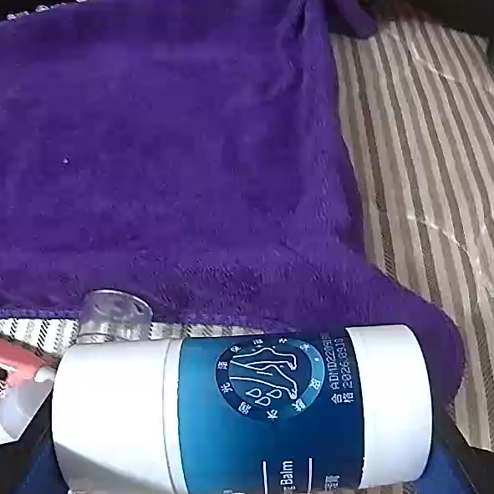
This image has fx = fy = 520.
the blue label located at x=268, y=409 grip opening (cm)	3.5
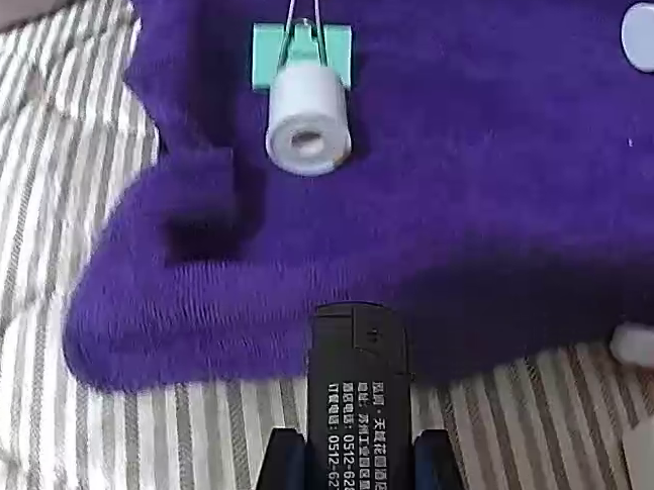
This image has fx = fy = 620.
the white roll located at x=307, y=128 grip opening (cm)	2.7
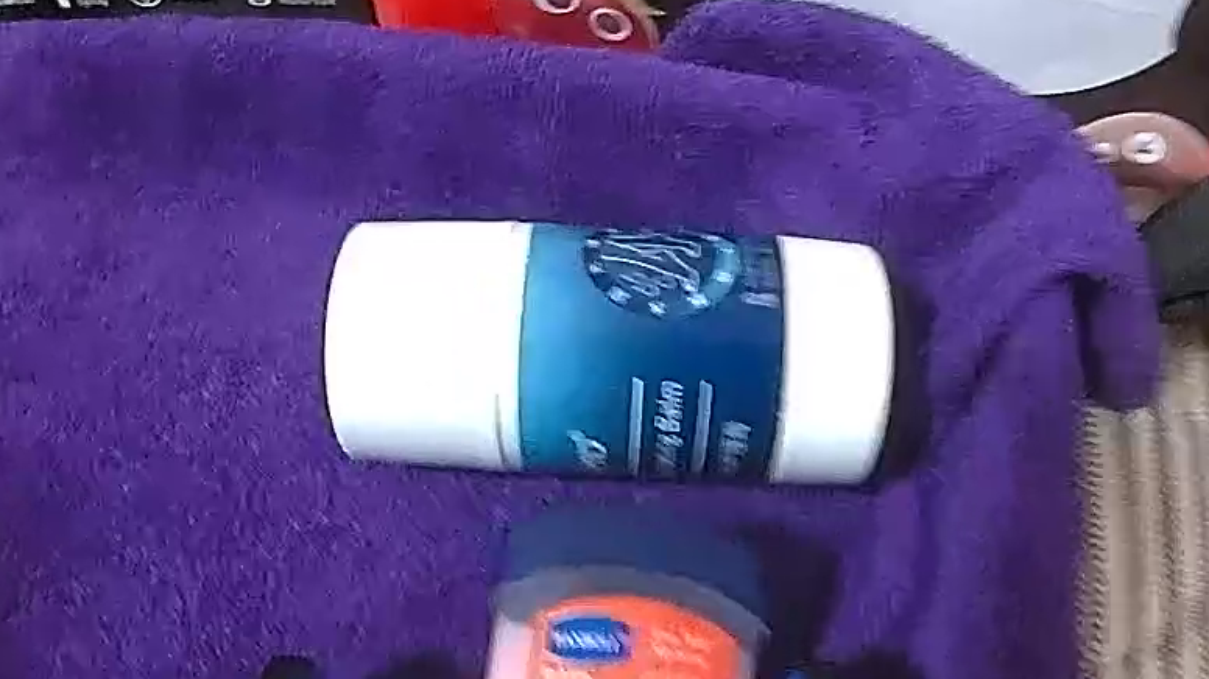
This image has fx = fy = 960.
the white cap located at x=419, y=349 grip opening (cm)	2.6
